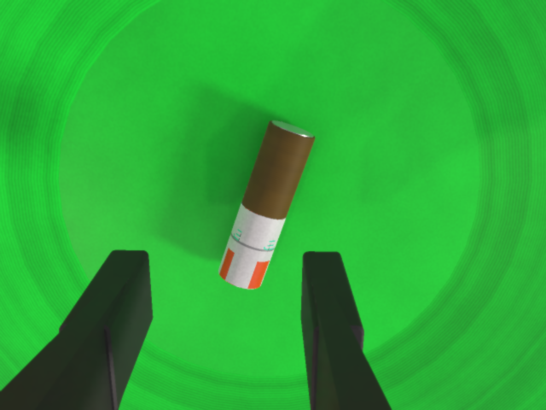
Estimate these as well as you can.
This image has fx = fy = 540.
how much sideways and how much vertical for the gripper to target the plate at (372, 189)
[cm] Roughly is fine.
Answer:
right by 4 cm / up by 1 cm
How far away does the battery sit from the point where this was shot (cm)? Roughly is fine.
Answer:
around 16 cm
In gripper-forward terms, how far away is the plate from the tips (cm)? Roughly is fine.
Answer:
around 4 cm
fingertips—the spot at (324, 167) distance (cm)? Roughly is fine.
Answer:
around 5 cm
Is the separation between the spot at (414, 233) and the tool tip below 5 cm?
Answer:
no
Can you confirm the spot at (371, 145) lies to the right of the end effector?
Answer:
yes
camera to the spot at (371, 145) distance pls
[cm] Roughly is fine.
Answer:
around 17 cm
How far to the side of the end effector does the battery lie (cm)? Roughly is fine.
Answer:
right by 1 cm
